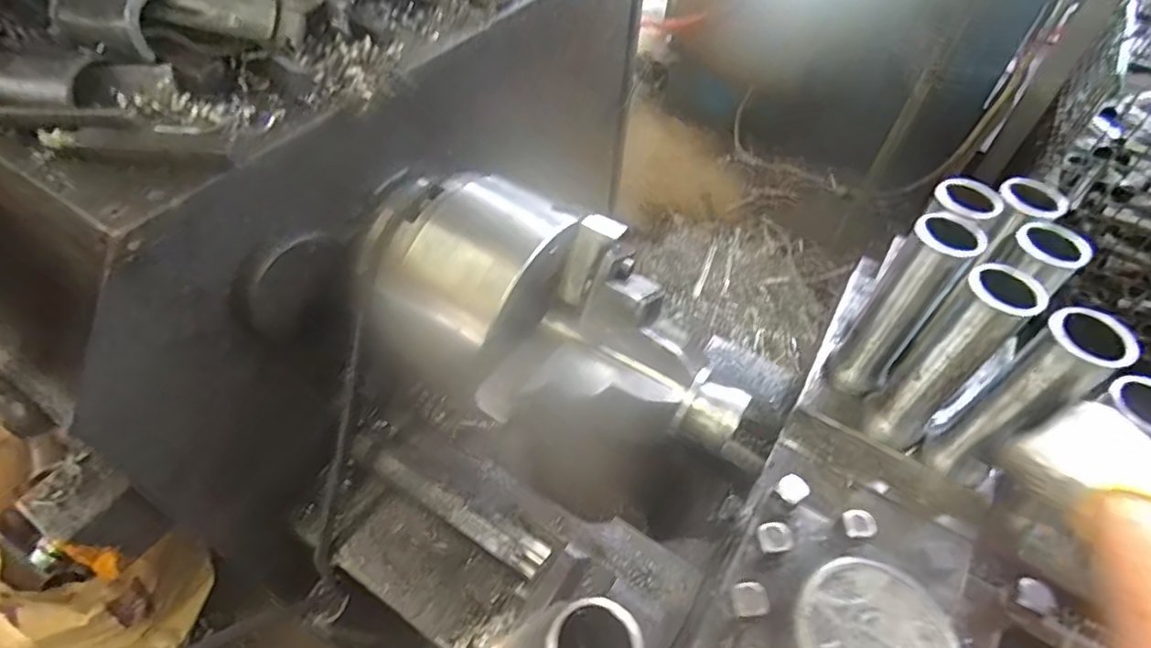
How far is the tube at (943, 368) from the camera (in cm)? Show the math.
Edge pixels: (1024, 273), (869, 436)
Physical span: about 19.4 cm
Span in pixels = sqrt((1024 - 869)^2 + (436 - 273)^2) = 225 px
Focal length: about 600 px
Depth = focal length * physical span / span in pixels = 600 * 19.4 / 225 = 51.7 cm
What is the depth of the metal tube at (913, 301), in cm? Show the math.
Edge pixels: (964, 218), (830, 386)
Physical span: about 19.7 cm
Span in pixels = sqrt((964 - 830)^2 + (386 - 218)^2) = 215 px
Depth = focal length * physical span / span in pixels = 600 * 19.7 / 215 = 55.0 cm
